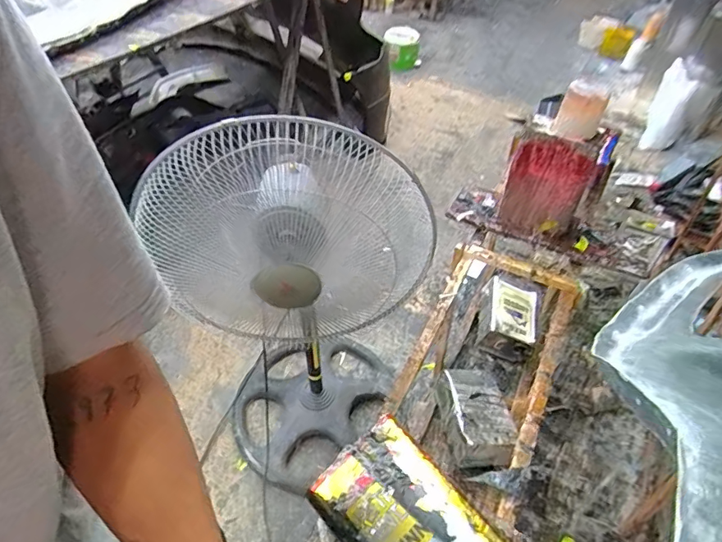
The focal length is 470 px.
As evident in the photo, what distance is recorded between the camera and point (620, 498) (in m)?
1.246

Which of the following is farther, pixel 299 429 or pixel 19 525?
pixel 299 429

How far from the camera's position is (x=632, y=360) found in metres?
0.723

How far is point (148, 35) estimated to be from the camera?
1.184 metres

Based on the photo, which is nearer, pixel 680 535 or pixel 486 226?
pixel 680 535

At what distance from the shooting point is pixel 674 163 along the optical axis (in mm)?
2281

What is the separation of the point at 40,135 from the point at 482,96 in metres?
2.767

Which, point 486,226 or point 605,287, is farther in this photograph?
point 605,287

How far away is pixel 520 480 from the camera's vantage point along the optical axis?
2.468 ft

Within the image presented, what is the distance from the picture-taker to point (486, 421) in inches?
47.92

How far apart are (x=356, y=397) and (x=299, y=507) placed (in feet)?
1.069

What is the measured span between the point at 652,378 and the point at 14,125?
77.1cm

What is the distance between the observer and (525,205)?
1.128 m

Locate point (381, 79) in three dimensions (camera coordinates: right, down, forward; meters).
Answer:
(0.091, -0.837, 2.063)

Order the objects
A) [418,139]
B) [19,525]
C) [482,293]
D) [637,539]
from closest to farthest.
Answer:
1. [19,525]
2. [637,539]
3. [482,293]
4. [418,139]

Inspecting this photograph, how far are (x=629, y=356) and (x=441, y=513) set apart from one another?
0.382 metres

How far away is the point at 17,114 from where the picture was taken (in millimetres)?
211

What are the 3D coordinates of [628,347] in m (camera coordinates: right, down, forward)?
(0.430, 0.124, 0.761)

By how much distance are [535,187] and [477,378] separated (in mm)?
561

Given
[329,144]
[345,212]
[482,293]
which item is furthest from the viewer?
[482,293]

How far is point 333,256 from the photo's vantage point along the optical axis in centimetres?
83.5

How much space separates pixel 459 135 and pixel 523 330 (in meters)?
1.328

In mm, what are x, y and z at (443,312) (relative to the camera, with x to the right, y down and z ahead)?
(174, 87, 995)
